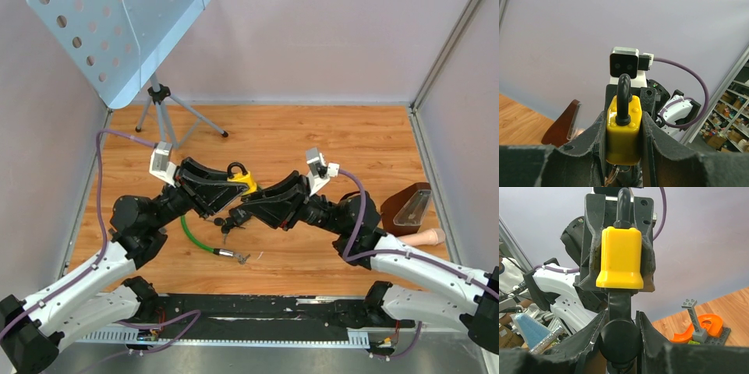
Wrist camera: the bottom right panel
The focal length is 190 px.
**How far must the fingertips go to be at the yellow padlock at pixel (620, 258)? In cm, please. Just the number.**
5.7

